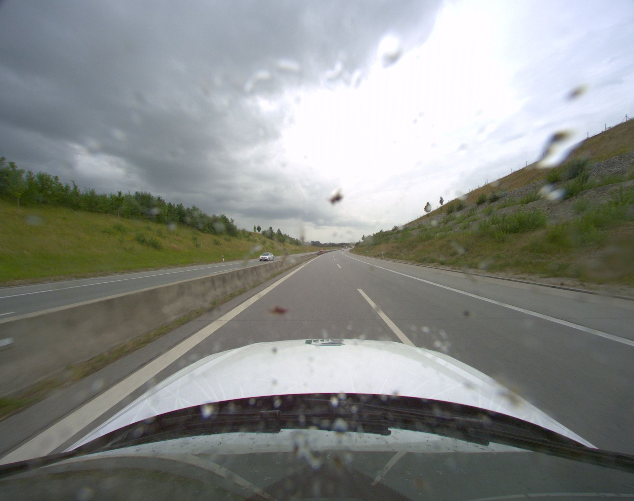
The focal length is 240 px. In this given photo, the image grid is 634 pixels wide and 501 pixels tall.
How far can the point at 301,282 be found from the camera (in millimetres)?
11385

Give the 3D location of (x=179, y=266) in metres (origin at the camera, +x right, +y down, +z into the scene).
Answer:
(-17.12, 2.05, 28.64)

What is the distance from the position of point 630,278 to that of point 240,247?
2419 inches

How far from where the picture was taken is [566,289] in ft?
28.9

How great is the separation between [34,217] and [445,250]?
4214 centimetres

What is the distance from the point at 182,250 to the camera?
35.6m

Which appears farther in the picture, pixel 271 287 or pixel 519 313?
pixel 271 287

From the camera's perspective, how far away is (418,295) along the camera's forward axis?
784 cm

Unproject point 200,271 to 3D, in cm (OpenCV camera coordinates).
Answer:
(-1082, 200, 2125)

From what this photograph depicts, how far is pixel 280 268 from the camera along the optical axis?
17.8 metres

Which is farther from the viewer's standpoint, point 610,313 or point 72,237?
point 72,237

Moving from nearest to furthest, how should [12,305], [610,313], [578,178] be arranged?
[12,305] < [610,313] < [578,178]

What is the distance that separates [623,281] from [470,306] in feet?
23.6

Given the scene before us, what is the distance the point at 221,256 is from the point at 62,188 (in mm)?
22060

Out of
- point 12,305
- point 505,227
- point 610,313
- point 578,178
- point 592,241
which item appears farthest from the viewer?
point 578,178

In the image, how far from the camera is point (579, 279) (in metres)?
9.46

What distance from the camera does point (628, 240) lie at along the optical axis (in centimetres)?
1045

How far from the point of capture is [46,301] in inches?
210

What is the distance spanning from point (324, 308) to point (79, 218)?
129ft

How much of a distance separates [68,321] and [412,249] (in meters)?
36.0

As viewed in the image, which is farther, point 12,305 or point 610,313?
point 610,313

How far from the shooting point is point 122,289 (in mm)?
11529

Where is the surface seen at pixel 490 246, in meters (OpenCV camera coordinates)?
(13.38, -0.21, 18.77)
